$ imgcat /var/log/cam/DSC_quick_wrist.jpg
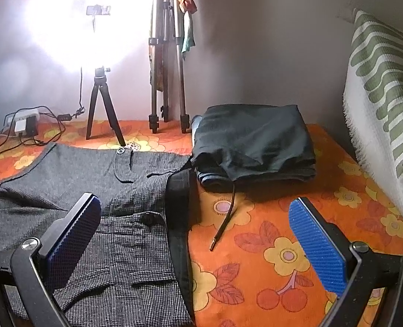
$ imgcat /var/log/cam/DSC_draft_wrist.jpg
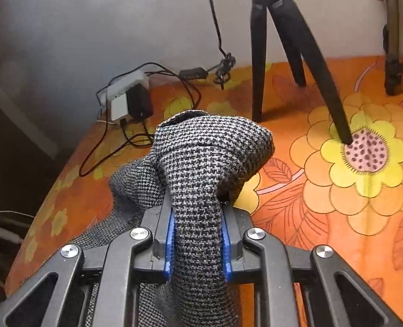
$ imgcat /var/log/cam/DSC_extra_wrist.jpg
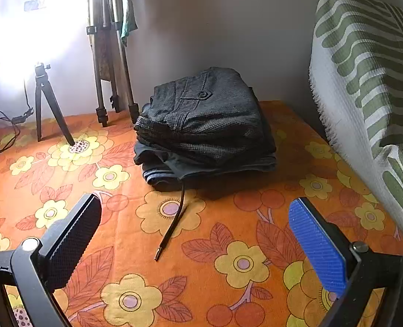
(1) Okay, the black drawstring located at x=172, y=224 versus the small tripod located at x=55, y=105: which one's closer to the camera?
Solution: the black drawstring
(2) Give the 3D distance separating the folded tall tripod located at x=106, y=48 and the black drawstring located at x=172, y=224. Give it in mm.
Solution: 420 millimetres
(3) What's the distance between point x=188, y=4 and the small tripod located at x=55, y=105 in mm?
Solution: 397 millimetres
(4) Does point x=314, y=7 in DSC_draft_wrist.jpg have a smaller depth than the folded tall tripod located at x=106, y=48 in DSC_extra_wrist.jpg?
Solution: yes
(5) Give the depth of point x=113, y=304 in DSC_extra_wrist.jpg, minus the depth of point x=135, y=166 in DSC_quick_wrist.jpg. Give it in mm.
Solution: -227 millimetres
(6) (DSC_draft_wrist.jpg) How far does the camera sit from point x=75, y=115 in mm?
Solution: 766 millimetres
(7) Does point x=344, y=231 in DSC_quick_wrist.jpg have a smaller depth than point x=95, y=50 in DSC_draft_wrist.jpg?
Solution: yes
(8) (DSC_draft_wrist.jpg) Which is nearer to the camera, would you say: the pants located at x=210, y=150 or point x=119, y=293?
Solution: point x=119, y=293
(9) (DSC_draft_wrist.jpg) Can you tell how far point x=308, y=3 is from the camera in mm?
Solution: 216 millimetres
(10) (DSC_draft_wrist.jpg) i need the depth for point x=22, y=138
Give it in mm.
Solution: 1222 millimetres
